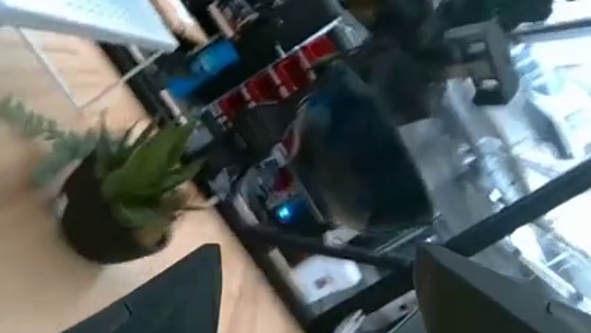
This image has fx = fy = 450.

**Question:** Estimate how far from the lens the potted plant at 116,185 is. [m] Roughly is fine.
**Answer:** Roughly 0.33 m.

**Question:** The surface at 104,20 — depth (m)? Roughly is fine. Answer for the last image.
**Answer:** Around 0.31 m.

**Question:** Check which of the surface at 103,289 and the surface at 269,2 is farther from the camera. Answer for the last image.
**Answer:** It's the surface at 269,2.

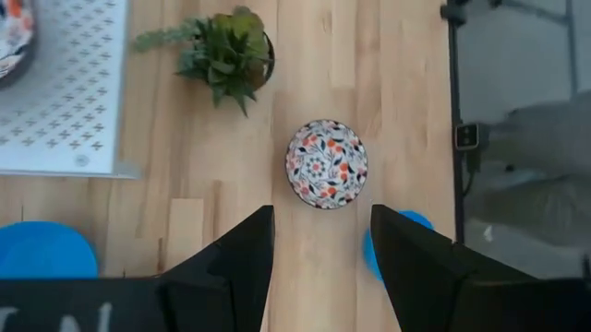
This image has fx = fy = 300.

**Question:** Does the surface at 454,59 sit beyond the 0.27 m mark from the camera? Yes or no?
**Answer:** Yes

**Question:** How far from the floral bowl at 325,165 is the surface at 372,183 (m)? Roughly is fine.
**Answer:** roughly 0.09 m

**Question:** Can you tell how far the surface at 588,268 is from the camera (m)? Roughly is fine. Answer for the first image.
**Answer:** Looks like 3.49 m.

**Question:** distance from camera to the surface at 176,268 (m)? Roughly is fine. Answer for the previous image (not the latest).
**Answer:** Its depth is about 0.09 m.

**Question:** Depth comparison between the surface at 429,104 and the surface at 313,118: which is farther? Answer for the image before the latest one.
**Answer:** the surface at 429,104

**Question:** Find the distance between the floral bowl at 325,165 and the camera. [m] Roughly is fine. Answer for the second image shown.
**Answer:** Maybe 0.45 m.

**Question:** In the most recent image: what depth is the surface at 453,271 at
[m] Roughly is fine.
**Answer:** Close to 0.06 m.

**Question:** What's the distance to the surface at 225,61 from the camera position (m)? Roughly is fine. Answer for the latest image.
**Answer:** Maybe 0.33 m.

